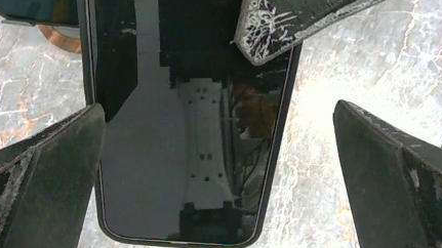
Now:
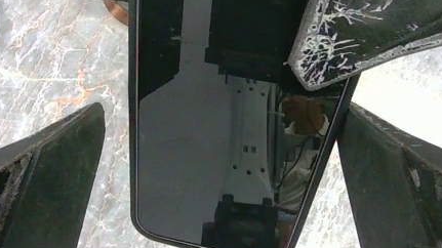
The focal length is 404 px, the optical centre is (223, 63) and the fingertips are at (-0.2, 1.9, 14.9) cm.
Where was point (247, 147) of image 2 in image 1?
[203, 155]
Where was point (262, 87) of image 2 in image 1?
[212, 94]
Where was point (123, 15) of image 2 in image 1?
[62, 41]
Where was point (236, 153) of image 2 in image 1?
[193, 162]
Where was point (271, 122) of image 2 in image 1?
[226, 128]
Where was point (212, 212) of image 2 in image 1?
[176, 221]
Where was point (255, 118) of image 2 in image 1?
[209, 126]
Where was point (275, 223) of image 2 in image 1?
[239, 227]
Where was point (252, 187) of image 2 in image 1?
[212, 192]
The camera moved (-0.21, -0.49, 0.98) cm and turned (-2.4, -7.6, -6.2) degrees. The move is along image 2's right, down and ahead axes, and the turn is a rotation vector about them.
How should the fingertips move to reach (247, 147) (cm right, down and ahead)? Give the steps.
Same point in image 1: (203, 155)
Lens distortion: small
With the camera's turn undone = (203, 155) rotated by (2.4, 7.6, 6.2) degrees = (248, 138)
Parallax in y = 138 - 147 = -9 px, too small to triangulate
Depth ≈ 14.7 cm
Right of the camera = (x - centre x) × depth / focal length = (247 - 223) × 14.7 / 404 = 0.9 cm
Down from the camera = (y - centre y) × depth / focal length = (147 - 63) × 14.7 / 404 = 3.1 cm
Offset = (right, down, depth) - fingertips = (0.9, 3.1, 14.7) - (-0.2, 1.9, 14.9) = (1.1, 1.2, -0.2) cm
Is that point where the fingertips would close? yes
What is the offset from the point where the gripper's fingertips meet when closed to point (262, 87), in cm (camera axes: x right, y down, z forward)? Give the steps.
Same point in image 1: (212, 94)
Lens distortion: small
With the camera's turn undone = (212, 94) rotated by (2.4, 7.6, 6.2) degrees = (263, 79)
Parallax in y = 79 - 87 = -8 px, too small to triangulate
Depth ≈ 13.3 cm
Right of the camera = (x - centre x) × depth / focal length = (262 - 223) × 13.3 / 404 = 1.3 cm
Down from the camera = (y - centre y) × depth / focal length = (87 - 63) × 13.3 / 404 = 0.8 cm
Offset = (right, down, depth) - fingertips = (1.3, 0.8, 13.3) - (-0.2, 1.9, 14.9) = (1.5, -1.1, -1.6) cm
Is that point where the fingertips would close? no
